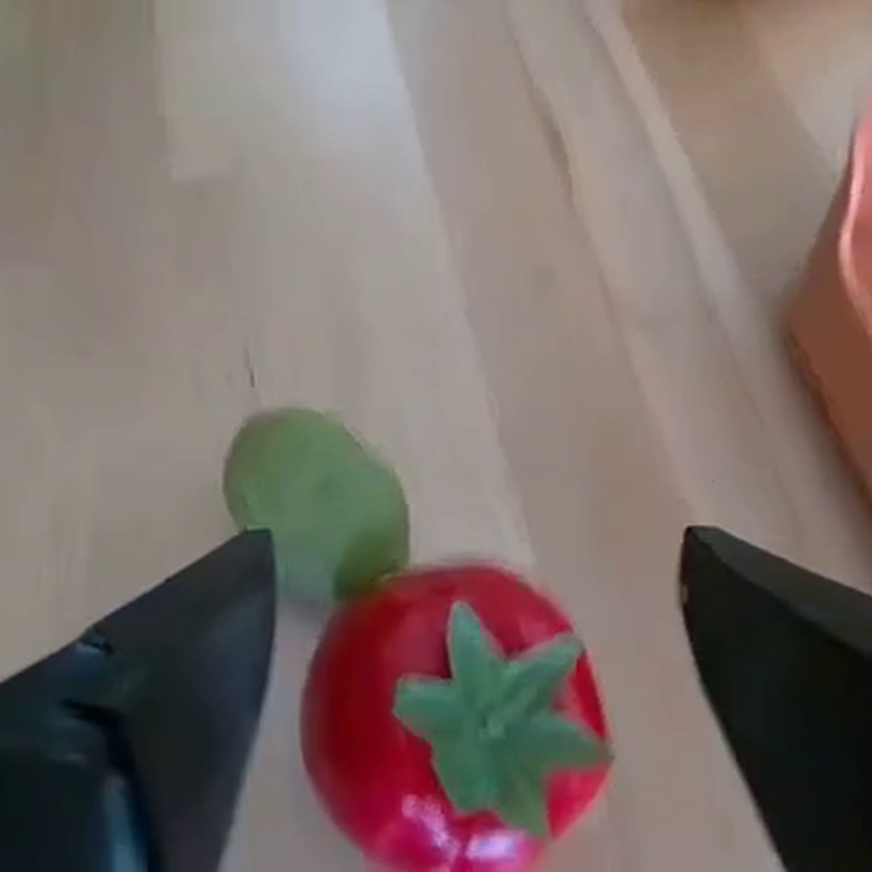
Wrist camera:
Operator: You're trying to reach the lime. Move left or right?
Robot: Left.
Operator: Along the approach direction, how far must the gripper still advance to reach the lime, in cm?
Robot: Around 8.8 cm.
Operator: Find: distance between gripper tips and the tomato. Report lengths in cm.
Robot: Around 5.7 cm.
